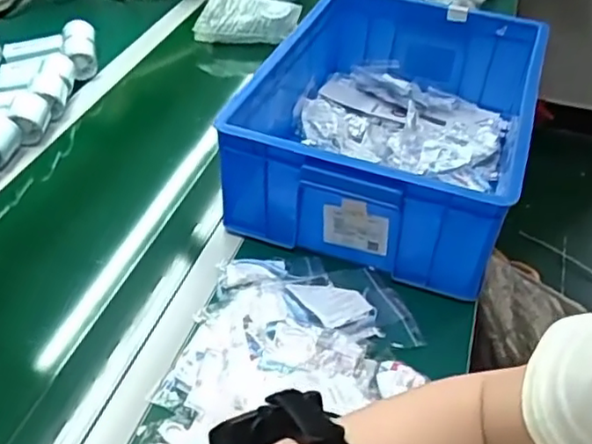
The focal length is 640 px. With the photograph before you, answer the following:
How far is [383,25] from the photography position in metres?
1.017

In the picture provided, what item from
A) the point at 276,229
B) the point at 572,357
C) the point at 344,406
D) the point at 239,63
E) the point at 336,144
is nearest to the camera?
the point at 572,357

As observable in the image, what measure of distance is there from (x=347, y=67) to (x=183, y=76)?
16.83 inches

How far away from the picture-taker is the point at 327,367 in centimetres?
64.2

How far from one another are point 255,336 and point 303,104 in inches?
17.04

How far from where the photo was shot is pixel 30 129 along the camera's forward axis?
0.923m

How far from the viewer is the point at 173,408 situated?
62.8cm

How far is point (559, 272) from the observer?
184.2 cm

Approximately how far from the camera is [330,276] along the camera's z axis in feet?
2.435

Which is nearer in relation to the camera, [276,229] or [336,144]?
[276,229]

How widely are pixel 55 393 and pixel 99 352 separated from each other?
0.067m

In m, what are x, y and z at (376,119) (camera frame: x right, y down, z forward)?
(0.123, -0.158, 0.974)

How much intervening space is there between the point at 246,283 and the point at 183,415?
179mm

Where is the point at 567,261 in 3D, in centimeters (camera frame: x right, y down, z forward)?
(78.5, 11.4, 183.0)

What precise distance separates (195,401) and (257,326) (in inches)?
3.85

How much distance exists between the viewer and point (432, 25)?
96.0 centimetres

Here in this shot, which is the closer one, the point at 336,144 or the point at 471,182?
the point at 471,182

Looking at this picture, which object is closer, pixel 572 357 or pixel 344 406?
pixel 572 357

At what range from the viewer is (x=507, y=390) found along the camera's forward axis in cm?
39.1

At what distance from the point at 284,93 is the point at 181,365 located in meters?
0.447

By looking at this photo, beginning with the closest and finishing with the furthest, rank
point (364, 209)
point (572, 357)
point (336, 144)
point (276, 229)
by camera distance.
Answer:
point (572, 357) → point (364, 209) → point (276, 229) → point (336, 144)

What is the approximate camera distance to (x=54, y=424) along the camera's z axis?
0.625 m

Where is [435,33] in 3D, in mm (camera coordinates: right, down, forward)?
(214, -288, 968)
